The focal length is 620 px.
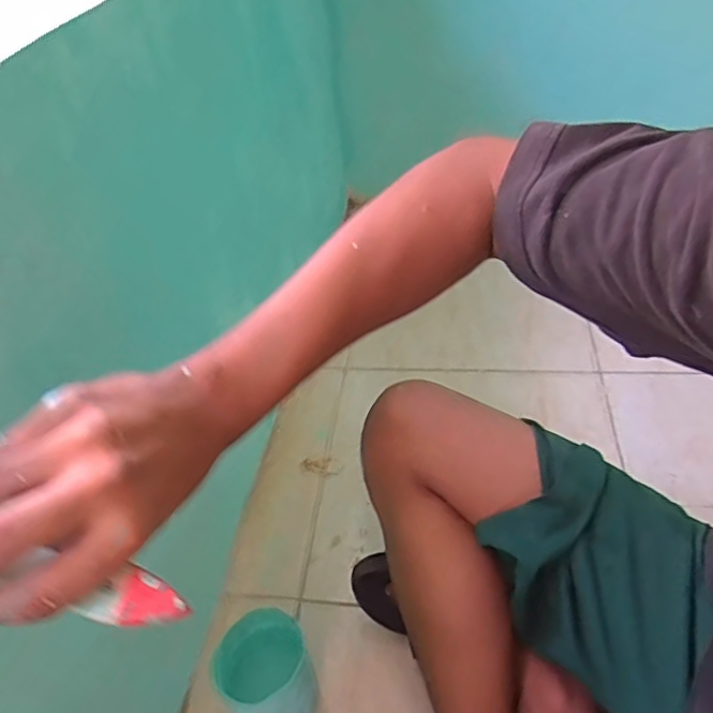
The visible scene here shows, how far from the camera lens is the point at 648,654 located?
50.0 cm

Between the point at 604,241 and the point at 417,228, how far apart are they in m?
0.102

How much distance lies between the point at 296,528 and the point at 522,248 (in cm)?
58.6

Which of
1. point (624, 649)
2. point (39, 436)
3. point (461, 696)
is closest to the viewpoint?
point (39, 436)

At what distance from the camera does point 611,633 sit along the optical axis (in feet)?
1.693

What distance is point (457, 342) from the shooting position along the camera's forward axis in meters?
1.073

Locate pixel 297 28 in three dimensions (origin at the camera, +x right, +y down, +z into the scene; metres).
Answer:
(-0.094, -0.519, 0.974)

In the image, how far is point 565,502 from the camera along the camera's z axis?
55.9 cm

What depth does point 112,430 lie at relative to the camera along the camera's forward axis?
0.859 ft

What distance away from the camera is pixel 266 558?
79.2 centimetres

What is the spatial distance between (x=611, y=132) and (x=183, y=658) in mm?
647

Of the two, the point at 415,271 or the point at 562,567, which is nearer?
the point at 415,271

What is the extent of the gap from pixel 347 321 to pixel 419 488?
1.019 feet

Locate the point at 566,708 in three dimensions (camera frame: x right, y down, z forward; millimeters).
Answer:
(181, 304, 550)

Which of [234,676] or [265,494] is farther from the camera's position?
[265,494]

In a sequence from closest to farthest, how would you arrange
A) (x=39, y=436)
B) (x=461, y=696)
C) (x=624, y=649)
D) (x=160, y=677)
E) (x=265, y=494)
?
(x=39, y=436)
(x=624, y=649)
(x=461, y=696)
(x=160, y=677)
(x=265, y=494)

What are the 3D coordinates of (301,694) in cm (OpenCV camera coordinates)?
(-5.2, 31.7, 58.8)

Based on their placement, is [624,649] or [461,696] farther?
[461,696]

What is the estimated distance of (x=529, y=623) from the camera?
54.8 cm

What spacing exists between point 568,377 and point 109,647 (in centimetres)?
70.7

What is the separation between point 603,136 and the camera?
33.8 cm

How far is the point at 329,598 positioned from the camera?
0.738 metres

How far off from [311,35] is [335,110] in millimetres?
148
